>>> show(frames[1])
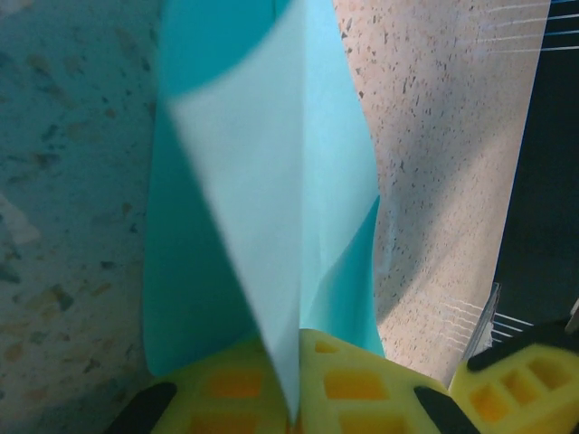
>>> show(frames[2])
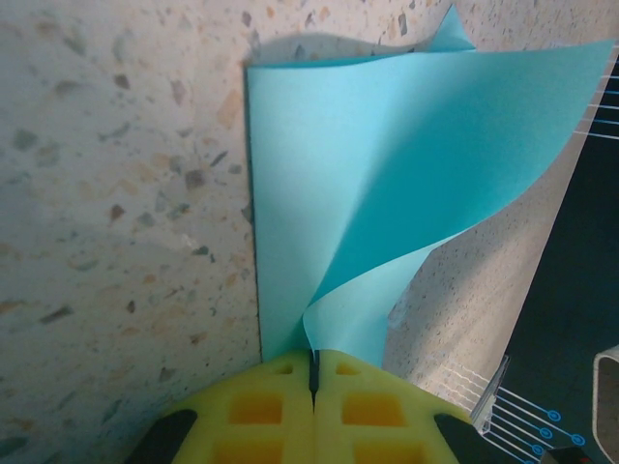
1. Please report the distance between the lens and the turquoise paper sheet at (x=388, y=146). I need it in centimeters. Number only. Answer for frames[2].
9
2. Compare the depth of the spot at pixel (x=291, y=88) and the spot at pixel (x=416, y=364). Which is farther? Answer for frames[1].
spot at pixel (x=416, y=364)
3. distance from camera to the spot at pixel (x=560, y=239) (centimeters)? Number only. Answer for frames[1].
53
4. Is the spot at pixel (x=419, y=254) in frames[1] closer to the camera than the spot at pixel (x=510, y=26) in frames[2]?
No.
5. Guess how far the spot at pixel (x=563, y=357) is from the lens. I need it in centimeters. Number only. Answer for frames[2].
58
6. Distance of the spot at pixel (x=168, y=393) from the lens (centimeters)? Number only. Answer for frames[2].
6
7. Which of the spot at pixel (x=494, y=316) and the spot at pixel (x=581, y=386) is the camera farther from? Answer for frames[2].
spot at pixel (x=581, y=386)
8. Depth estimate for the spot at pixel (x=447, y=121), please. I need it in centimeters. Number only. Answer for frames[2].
10
